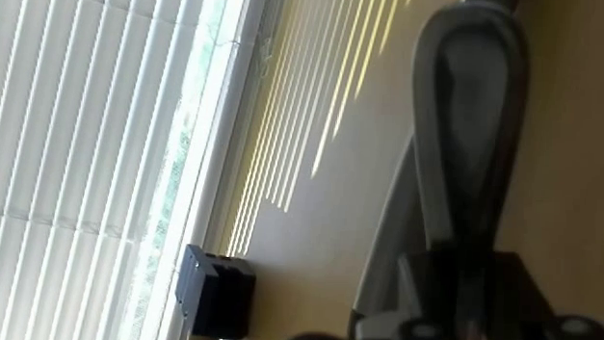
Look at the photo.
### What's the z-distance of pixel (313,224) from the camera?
~450 mm

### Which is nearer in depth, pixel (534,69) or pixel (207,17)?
Pixel (534,69)

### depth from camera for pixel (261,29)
~651 mm

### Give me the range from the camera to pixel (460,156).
~156 mm

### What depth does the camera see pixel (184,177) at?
~677 mm

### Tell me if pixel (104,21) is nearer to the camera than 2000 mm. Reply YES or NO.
YES

